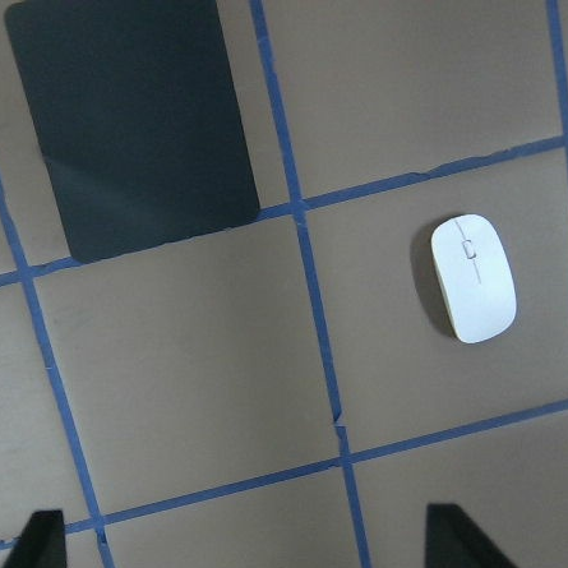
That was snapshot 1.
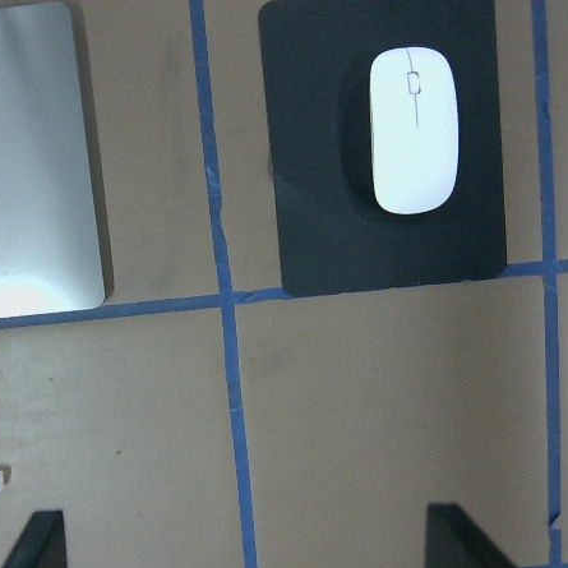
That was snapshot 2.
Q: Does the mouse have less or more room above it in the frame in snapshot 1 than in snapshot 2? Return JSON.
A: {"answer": "more"}
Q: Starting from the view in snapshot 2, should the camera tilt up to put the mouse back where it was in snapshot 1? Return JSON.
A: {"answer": "yes"}
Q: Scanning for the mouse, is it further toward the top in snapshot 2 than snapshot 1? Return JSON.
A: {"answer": "yes"}
